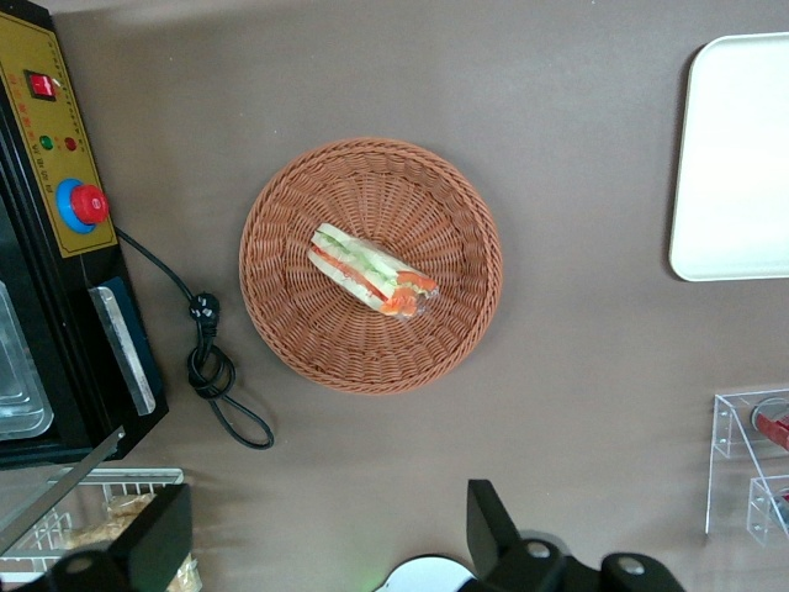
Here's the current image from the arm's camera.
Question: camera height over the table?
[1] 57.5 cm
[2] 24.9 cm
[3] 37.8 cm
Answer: [1] 57.5 cm

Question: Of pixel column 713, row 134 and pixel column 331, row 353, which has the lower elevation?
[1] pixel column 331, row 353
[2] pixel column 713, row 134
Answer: [2] pixel column 713, row 134

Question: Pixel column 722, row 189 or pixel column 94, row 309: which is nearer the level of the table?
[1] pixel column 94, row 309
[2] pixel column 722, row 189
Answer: [2] pixel column 722, row 189

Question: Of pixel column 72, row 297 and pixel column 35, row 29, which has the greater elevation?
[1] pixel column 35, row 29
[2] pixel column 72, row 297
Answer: [2] pixel column 72, row 297

